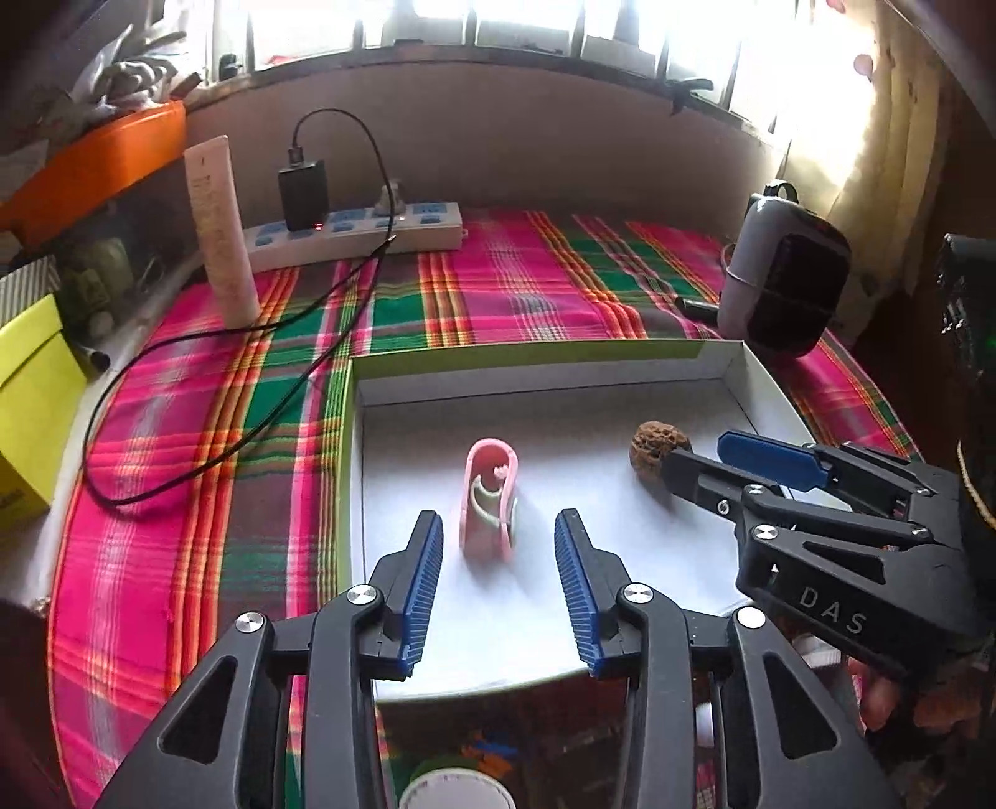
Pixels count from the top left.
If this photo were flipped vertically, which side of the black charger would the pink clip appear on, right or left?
Right
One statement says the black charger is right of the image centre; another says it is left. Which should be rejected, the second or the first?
The first
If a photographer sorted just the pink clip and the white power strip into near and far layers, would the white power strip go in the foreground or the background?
The background
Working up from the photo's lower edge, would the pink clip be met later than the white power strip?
No
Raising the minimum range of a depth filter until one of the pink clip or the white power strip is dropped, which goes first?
The pink clip
